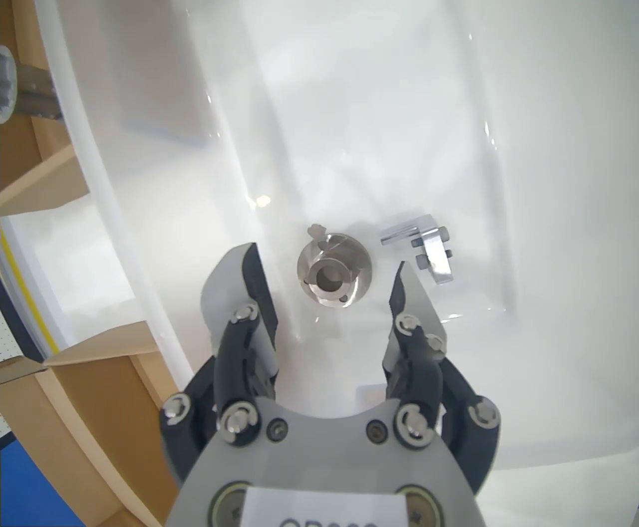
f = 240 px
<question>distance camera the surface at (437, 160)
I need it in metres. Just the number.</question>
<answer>0.144</answer>
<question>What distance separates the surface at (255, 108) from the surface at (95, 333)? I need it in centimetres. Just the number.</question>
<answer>31.2</answer>
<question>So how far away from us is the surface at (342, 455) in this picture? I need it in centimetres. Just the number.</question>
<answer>5.6</answer>
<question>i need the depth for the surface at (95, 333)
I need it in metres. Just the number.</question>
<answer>0.271</answer>
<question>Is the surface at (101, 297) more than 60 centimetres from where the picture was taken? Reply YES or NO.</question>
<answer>NO</answer>
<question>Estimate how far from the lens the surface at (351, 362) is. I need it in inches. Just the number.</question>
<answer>7.7</answer>
